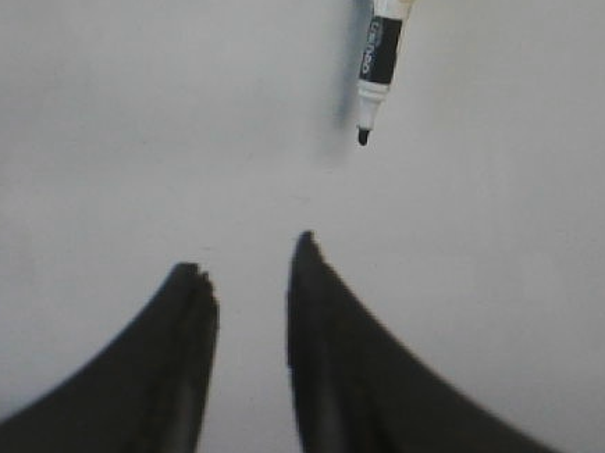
Seen from the camera, the surface at (430, 150) lies at a depth of 13.2 inches.
As the crow flies, the surface at (469, 113) to the surface at (381, 373) is 10.3 inches.
The camera is separated from the surface at (381, 373) by 3.4 inches.
The actual distance between the surface at (584, 291) and the surface at (480, 370) is close to 2.8 inches.
In this image, the depth of the surface at (584, 291) is roughly 14.9 inches.
The surface at (85, 110) appears at a camera distance of 12.3 inches.
